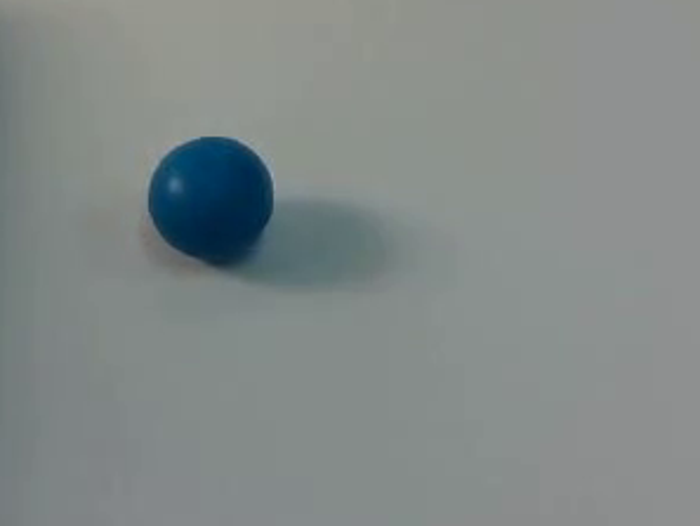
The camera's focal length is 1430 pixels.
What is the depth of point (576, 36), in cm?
60.5
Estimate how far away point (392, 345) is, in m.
0.49
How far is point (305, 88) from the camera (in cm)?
58.1
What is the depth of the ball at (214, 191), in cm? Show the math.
True size ≈ 4.4 cm
Endpoints: (184, 252), (240, 141)
Size in pixels = sqrt((240 - 184)^2 + (252 - 141)^2) = 124 px
Distance = focal length * true size / size in pixels = 1430 * 4.4 / 124 = 50.7 cm
